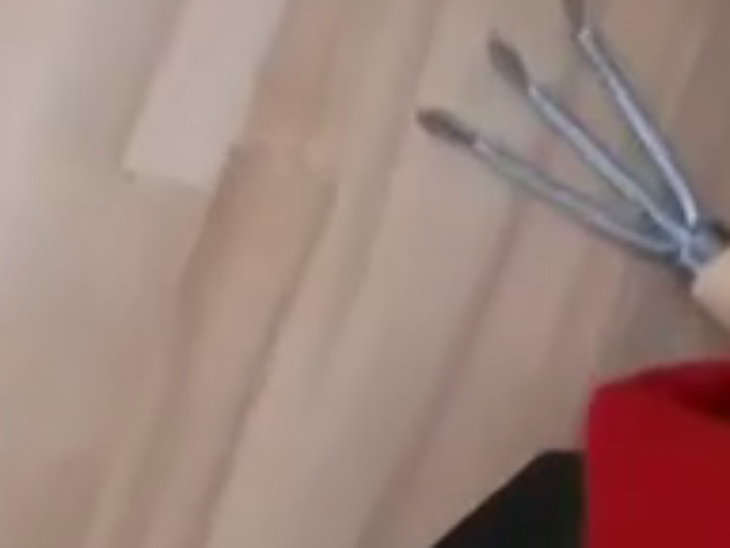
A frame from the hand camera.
Kindly provide the distance between the surface at 541,515 and the surface at 435,450.
A: 0.172 metres
B: 1.509 metres
C: 0.732 metres
D: 0.355 metres
A
Does the surface at 541,515 appear deeper in the image than the surface at 233,378?
A: No
B: Yes
A
depth from camera for the surface at 435,450
A: 0.122 metres
B: 0.262 metres
C: 0.564 metres
D: 1.215 metres
B
How far back from the lens is the surface at 595,157?
A: 0.262 metres
B: 0.058 metres
C: 0.123 metres
A
